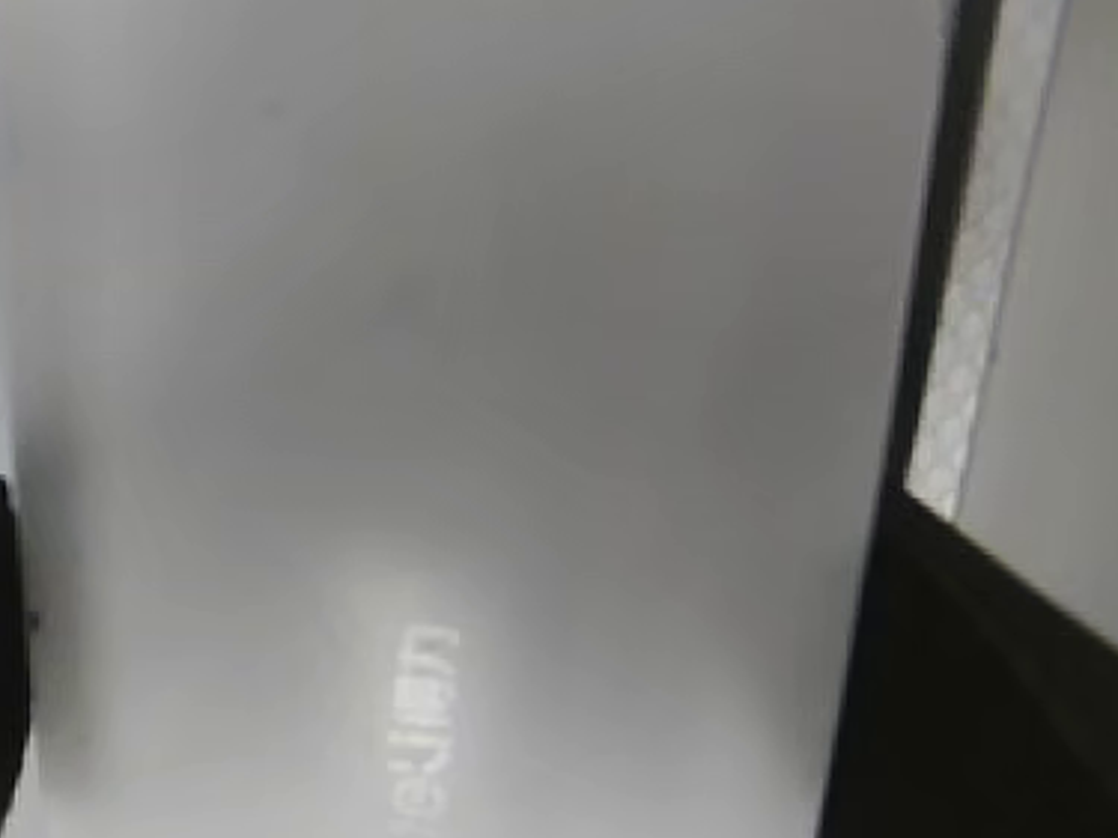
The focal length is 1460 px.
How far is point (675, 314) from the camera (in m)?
0.095
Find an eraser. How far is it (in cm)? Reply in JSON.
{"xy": [442, 296], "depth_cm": 9.4}
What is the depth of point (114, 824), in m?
0.108
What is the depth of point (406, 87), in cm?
9.0
